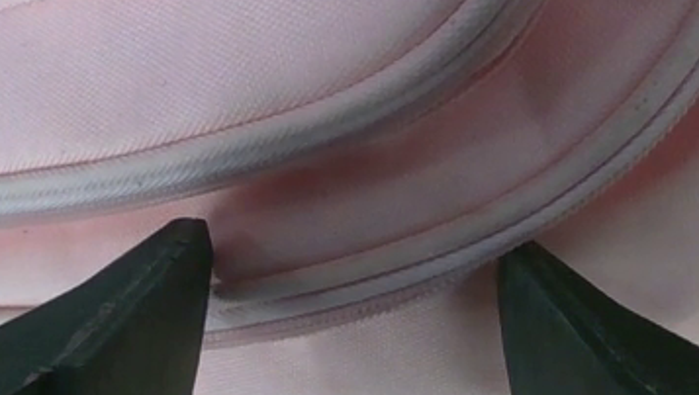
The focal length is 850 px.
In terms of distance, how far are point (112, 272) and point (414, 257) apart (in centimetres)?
5.1

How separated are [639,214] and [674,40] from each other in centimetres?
3.9

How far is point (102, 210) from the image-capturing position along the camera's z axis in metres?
0.150

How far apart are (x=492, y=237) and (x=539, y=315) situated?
0.081 feet

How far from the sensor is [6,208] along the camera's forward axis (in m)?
0.155

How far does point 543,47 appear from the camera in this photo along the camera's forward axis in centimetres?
12.9

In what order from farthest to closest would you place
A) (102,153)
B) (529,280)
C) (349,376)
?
(349,376), (102,153), (529,280)

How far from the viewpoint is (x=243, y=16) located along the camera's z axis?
0.420 feet

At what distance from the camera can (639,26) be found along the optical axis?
0.410ft

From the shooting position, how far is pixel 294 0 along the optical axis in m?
0.124

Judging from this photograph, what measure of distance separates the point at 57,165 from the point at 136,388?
5.9 centimetres

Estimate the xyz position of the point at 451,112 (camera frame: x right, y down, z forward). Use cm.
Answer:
(1.6, -1.4, 13.5)

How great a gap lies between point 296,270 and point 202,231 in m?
0.019

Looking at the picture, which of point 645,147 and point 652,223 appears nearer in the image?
point 645,147

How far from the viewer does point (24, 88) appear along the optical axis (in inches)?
5.82

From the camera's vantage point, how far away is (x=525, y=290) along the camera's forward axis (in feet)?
0.407

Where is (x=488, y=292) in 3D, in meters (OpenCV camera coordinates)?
(0.026, 0.017, 0.158)

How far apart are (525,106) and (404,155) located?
0.021m

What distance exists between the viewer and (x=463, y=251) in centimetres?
14.1

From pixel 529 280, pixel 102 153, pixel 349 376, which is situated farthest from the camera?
pixel 349 376

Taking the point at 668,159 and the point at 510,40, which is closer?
the point at 510,40

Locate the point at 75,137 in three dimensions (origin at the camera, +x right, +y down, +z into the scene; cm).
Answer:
(-4.7, -1.0, 14.6)

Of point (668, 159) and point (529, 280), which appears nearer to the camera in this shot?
point (529, 280)
